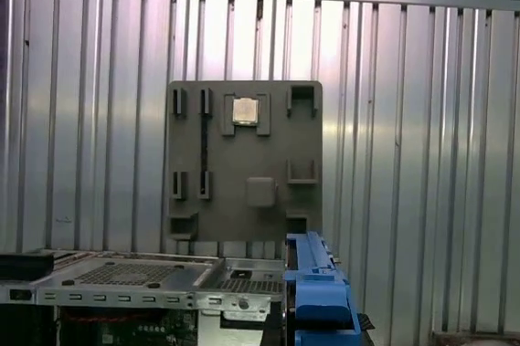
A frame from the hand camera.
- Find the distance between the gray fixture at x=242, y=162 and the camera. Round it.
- ~19 inches
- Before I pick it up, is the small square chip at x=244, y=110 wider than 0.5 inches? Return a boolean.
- true
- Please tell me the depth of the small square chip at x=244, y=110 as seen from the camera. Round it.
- ~19 inches
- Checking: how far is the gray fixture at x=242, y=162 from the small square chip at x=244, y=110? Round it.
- ~3 inches
